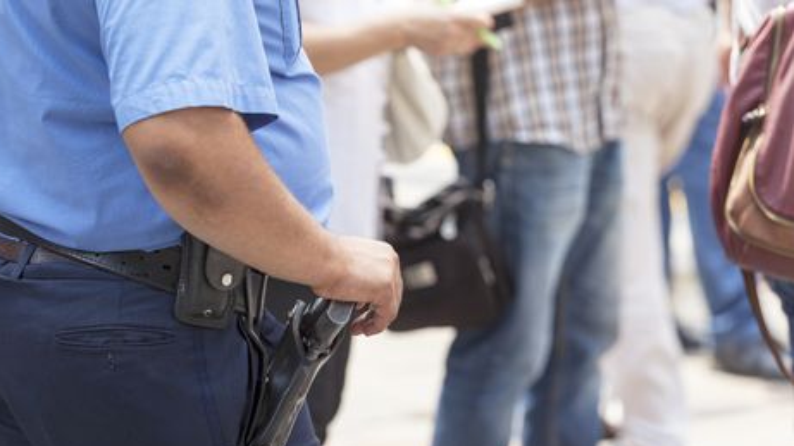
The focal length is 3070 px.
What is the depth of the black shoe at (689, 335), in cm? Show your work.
Edge pixels: (674, 322), (705, 347)
Physical span across the line of sight ≈ 17.3 cm
Span in the image = √((705 − 674)² + (347 − 322)²) = 40 px
Depth = focal length × physical span ÷ span in the image = 3070 × 17.3 ÷ 40 = 1327.8 cm
